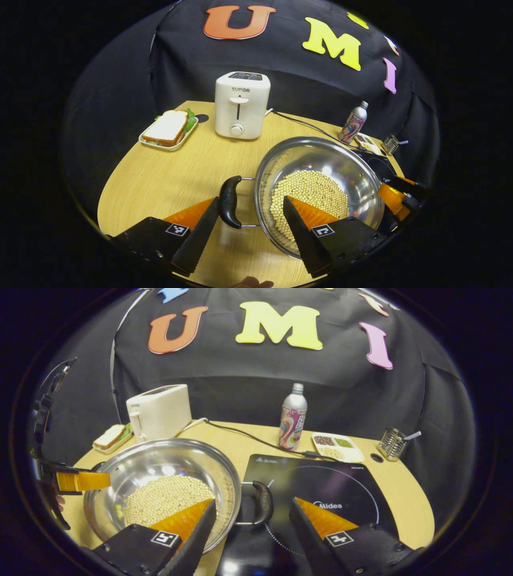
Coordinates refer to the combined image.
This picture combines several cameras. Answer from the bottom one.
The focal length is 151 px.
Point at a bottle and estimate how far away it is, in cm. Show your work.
Position in the image: (292, 418)
Edge pixels: (280, 413), (305, 419)
Span in the image = sqrt((305 - 280)^2 + (419 - 413)^2) = 26 px
True span: about 6.3 cm
Depth = focal length * true span / span in the image = 151 * 6.3 / 26 = 36.6 cm
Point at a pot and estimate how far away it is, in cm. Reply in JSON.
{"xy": [161, 464], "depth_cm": 26.9}
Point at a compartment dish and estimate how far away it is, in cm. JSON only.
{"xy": [336, 446], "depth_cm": 41.4}
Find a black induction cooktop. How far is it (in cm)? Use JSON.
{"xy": [330, 482], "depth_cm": 23.8}
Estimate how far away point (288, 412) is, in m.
0.362
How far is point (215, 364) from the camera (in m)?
0.541
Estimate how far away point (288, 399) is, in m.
0.354
